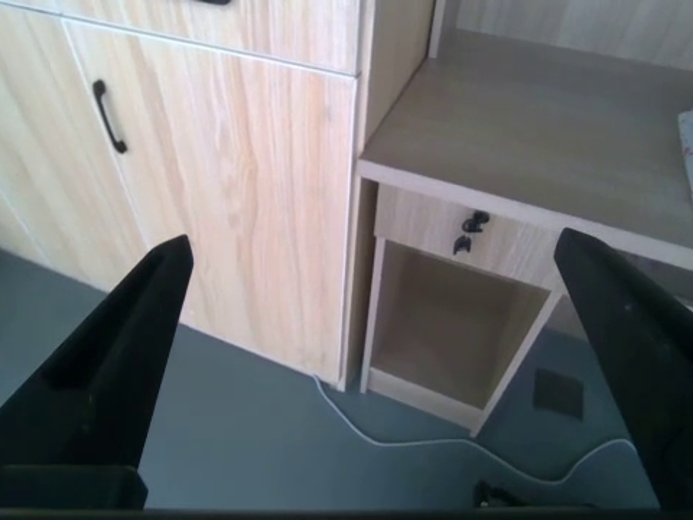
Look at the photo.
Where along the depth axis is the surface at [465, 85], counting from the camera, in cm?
71.6 centimetres.
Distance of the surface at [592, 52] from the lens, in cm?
79.0 centimetres.
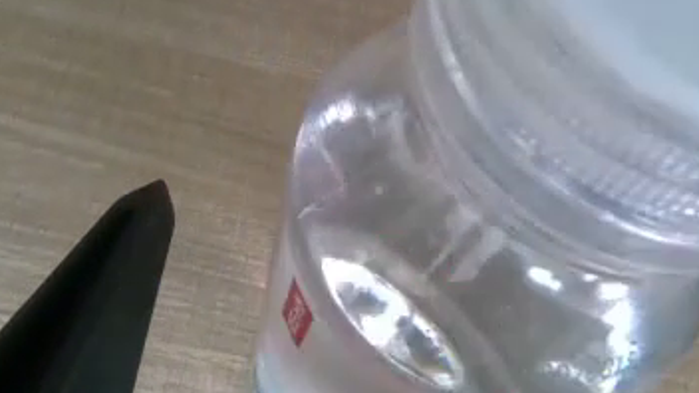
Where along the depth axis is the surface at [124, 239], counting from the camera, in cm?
9.9 centimetres.
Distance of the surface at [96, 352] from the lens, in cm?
8.6 centimetres.
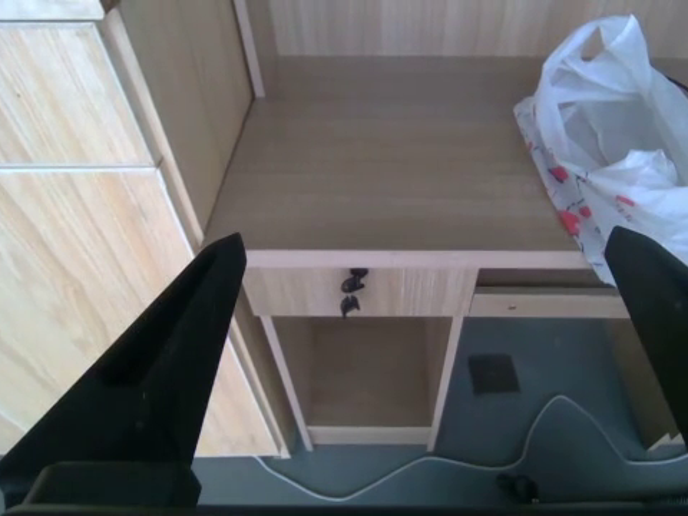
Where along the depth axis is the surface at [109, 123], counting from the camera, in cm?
39.5 centimetres.
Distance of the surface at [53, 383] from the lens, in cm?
71.3 centimetres.
